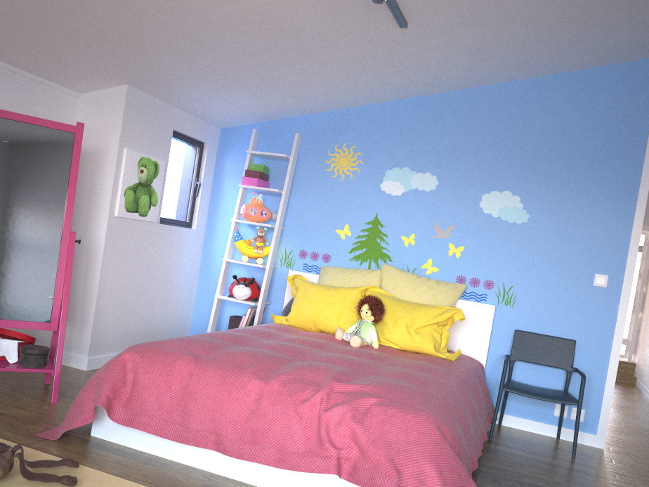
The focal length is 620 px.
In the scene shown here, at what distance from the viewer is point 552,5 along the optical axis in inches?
128

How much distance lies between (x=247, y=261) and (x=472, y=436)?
240 centimetres

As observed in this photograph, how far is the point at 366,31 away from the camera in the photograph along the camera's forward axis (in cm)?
341

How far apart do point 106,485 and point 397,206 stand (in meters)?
2.91

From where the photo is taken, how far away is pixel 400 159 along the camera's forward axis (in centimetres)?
461

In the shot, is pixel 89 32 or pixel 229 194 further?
pixel 229 194

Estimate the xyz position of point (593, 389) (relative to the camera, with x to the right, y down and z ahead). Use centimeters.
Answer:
(178, 97, 408)

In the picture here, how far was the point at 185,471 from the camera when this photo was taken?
257cm

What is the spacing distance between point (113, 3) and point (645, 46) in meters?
3.10

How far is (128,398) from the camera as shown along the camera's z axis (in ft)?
8.83

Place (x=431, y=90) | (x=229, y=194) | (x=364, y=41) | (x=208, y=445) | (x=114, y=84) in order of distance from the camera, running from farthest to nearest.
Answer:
(x=229, y=194), (x=431, y=90), (x=114, y=84), (x=364, y=41), (x=208, y=445)

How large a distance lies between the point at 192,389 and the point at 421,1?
2137 millimetres

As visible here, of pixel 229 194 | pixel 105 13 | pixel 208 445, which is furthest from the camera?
pixel 229 194

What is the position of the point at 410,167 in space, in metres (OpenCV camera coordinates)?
(0.63, -0.55, 4.58)

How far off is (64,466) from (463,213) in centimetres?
307

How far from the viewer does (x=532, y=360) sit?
13.6 feet

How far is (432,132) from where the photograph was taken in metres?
4.54

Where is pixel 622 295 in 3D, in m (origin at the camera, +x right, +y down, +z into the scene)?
(1.94, 0.34, 4.05)

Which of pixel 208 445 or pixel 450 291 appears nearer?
pixel 208 445

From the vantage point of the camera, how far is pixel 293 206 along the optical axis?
192 inches

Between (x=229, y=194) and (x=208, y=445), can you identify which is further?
(x=229, y=194)

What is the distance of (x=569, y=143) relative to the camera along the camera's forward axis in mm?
4226

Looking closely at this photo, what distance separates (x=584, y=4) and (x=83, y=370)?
3.59m
